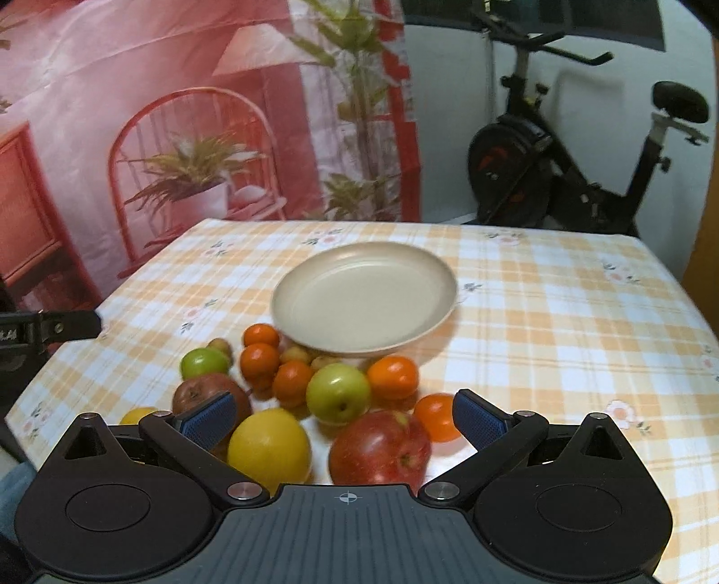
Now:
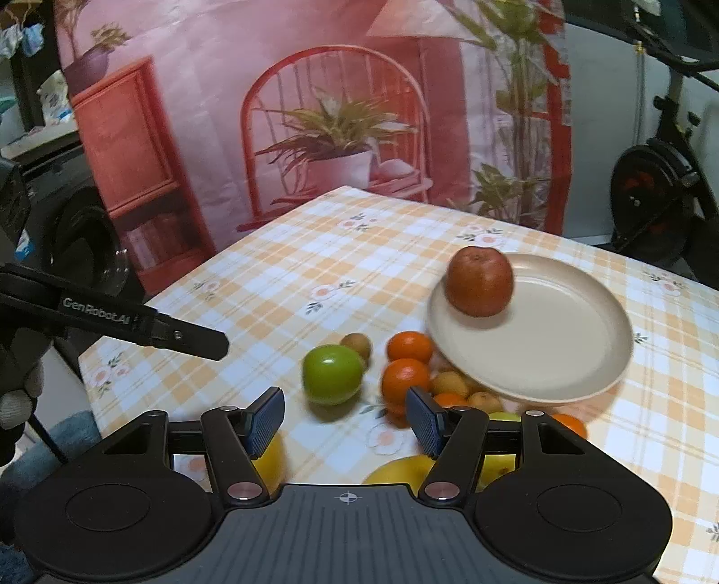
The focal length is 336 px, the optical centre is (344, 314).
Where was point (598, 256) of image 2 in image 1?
[433, 230]
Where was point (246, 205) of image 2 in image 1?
[122, 252]
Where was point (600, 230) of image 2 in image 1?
[465, 210]
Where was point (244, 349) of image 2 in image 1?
[137, 372]
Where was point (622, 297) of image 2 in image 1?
[454, 257]
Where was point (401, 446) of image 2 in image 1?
hidden
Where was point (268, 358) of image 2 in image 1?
[156, 374]
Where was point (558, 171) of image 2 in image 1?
[407, 165]
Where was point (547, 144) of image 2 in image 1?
[393, 142]
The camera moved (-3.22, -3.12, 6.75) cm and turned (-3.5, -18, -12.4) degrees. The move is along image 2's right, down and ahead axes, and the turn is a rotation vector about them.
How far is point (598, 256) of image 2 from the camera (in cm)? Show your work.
Match in image 1: (433, 230)
Lens distortion: too large to triangulate
Estimated depth: about 34.6 cm
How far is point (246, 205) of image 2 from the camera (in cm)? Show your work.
Match in image 1: (122, 252)
Lens distortion: too large to triangulate
Estimated depth: about 68.2 cm
